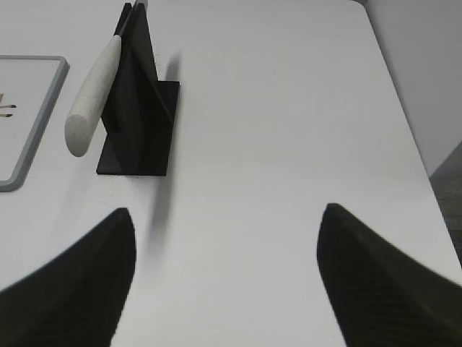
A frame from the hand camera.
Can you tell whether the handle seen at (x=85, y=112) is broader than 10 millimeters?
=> yes
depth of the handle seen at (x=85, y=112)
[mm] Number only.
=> 264
